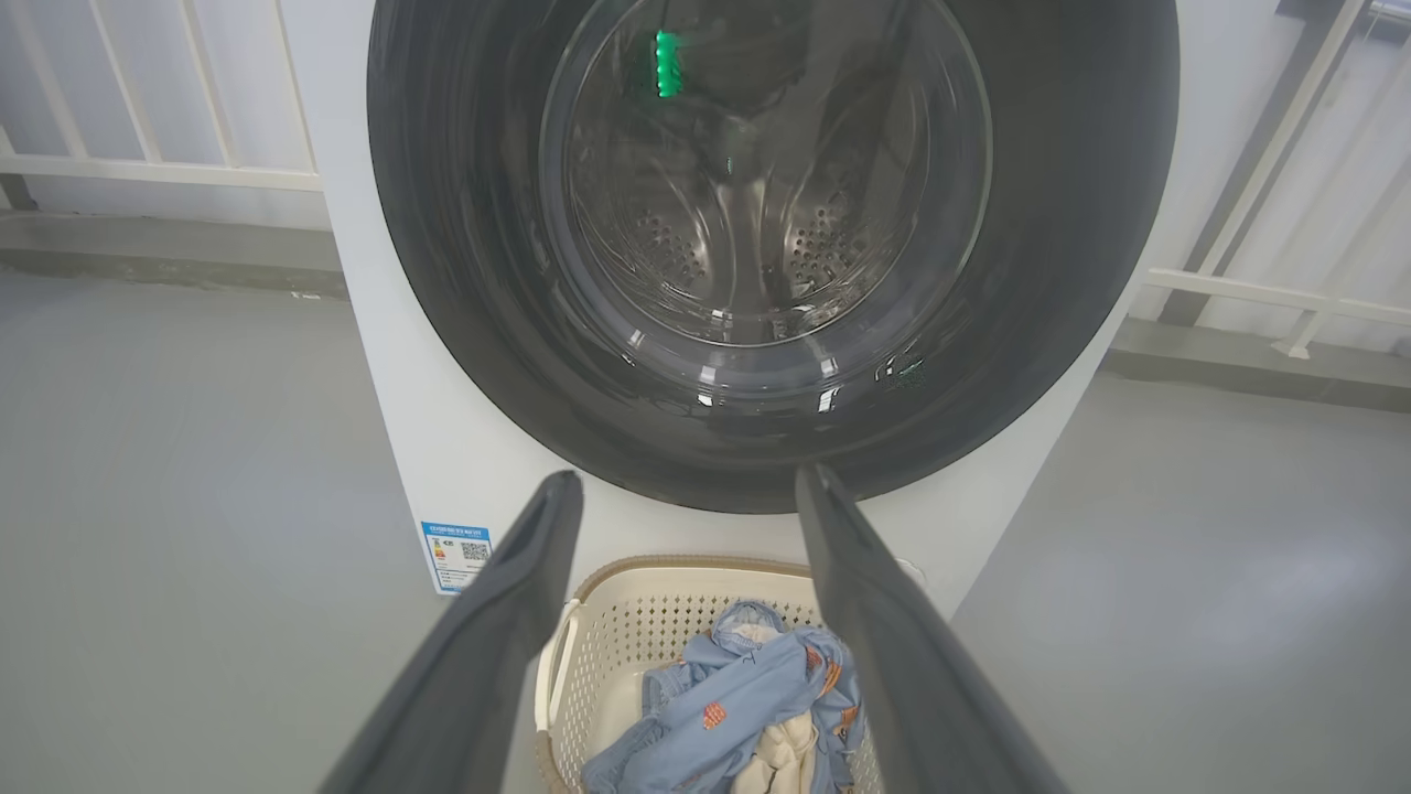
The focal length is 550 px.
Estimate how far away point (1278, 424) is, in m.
1.070
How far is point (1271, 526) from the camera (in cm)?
80.9
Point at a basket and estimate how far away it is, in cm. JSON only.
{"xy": [650, 629], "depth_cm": 53.4}
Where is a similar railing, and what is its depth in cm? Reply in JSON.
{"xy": [155, 169], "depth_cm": 101.5}
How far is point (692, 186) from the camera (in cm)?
38.7
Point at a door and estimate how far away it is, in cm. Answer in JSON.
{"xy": [1047, 277], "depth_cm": 34.2}
